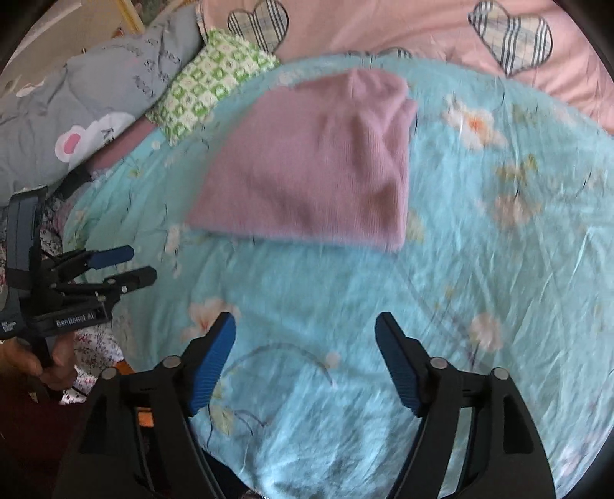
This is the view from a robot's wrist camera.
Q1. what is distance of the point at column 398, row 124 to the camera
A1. 220 mm, roughly.

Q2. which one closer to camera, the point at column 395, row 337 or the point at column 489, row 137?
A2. The point at column 395, row 337.

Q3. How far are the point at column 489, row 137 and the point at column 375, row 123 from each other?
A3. ~182 mm

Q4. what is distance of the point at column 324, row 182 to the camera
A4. It's roughly 196 mm from the lens.

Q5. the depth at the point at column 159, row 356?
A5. That's 213 mm.

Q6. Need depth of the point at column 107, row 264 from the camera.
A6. 186 mm from the camera.

